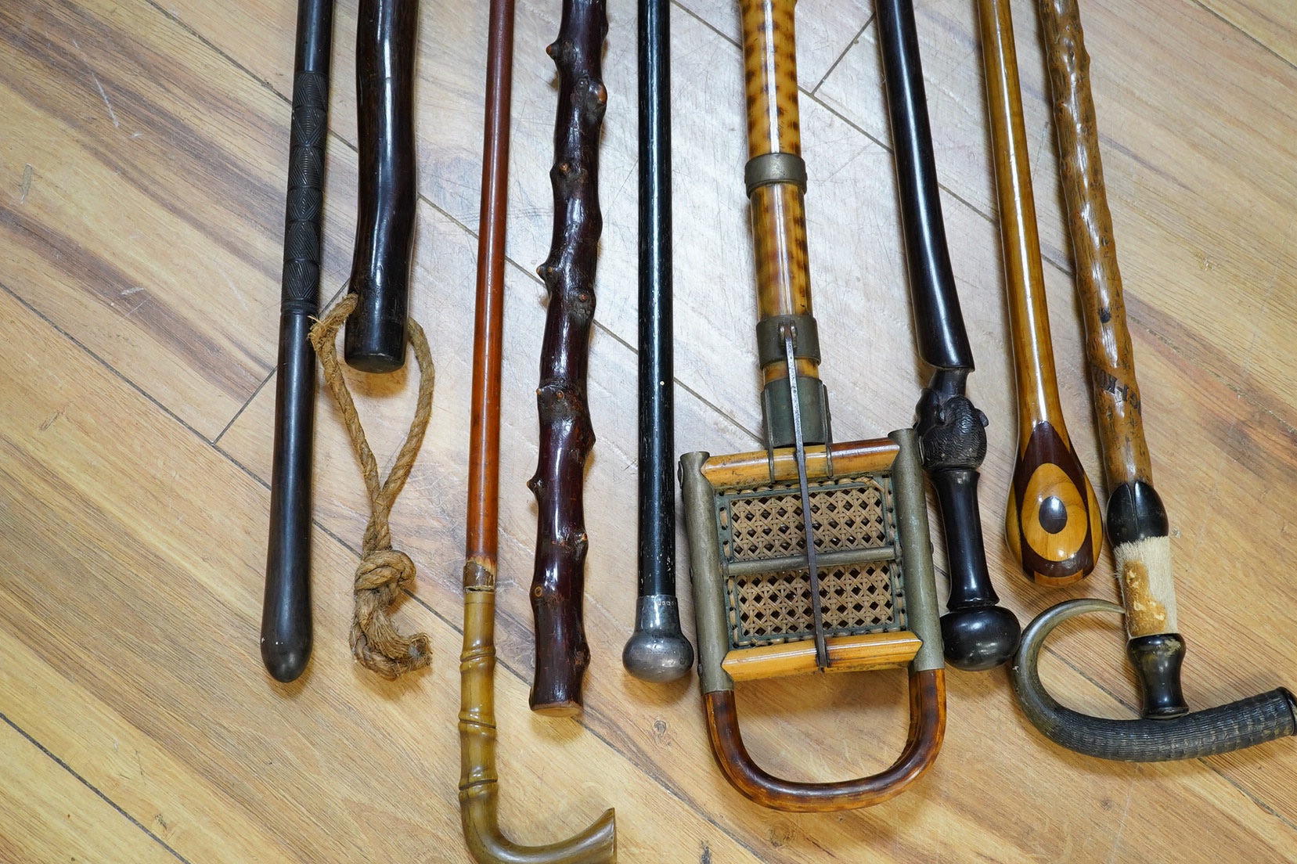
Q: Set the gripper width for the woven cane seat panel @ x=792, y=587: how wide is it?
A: 3.1 inches
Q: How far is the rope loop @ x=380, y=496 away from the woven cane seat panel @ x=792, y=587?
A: 8.2 inches
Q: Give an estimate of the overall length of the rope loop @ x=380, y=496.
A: 7.4 inches
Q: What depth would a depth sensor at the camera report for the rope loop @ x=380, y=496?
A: 24.6 inches
